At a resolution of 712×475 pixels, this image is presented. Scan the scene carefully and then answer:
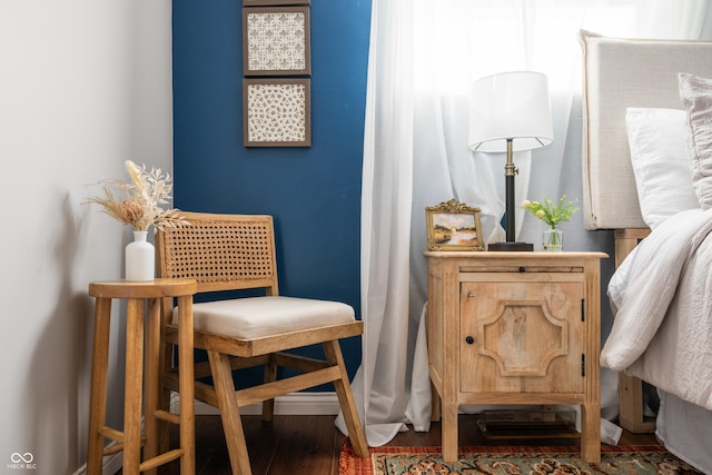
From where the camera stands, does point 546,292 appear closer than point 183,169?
Yes

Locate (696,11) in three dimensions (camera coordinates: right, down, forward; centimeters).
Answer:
(137, -91, 200)

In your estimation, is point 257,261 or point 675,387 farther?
point 257,261

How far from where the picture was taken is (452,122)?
2027 millimetres

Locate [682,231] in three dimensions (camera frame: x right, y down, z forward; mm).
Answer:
(913, -16, 1391)

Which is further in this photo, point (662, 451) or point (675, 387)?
point (662, 451)

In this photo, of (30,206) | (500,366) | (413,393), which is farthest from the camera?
(413,393)

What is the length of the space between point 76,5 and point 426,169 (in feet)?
4.26

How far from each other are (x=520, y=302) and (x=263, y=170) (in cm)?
114

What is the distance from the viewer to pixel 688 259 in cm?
135

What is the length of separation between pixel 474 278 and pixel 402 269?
310 millimetres

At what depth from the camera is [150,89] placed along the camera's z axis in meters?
1.88

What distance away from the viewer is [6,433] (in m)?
1.11

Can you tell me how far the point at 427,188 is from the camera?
2.03 metres

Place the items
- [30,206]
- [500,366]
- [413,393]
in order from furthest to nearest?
[413,393]
[500,366]
[30,206]

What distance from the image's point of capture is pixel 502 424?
1.83 metres

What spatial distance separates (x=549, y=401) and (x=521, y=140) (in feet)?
3.11

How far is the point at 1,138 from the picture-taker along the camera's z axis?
1.09 m

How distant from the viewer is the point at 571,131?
204cm

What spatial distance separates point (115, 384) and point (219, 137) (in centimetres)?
103

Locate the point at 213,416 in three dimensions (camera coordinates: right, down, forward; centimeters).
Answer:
(-58, 73, 202)

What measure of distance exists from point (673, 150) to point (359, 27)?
1276 mm

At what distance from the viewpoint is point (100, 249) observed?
1.55m
